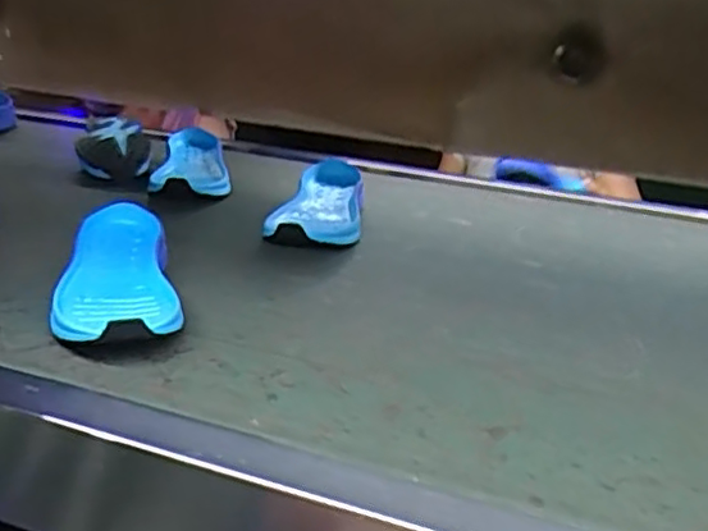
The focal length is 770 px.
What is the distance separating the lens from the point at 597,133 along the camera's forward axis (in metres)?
0.21

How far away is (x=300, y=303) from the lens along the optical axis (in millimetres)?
697

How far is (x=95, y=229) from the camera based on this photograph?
0.76 metres

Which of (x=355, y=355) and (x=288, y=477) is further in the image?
(x=355, y=355)

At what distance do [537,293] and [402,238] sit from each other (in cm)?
20.0

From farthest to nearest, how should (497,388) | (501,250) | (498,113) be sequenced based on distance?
(501,250), (497,388), (498,113)

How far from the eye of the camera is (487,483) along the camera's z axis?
1.501 ft

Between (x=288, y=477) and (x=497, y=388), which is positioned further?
(x=497, y=388)

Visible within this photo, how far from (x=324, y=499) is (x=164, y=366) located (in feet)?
0.64

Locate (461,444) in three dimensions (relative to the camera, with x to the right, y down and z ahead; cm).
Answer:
(6.9, 11.5, 49.0)

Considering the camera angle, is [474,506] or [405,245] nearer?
[474,506]

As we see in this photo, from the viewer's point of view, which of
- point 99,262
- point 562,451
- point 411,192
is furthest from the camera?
point 411,192

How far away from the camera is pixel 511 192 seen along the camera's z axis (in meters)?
1.13

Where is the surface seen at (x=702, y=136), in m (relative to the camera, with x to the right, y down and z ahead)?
(0.094, -0.035, 0.207)

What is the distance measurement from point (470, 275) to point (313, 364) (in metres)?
0.25

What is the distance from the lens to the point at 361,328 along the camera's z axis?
2.128 ft

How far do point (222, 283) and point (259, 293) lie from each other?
4.1cm

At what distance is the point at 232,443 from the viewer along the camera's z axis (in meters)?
0.47

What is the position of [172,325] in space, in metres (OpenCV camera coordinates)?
(-0.137, 0.045, 0.576)

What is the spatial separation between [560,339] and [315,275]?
25.0 centimetres

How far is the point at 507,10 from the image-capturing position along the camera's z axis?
216 millimetres

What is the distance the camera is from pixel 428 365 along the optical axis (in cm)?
58.7

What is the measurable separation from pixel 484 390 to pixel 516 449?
0.08 meters
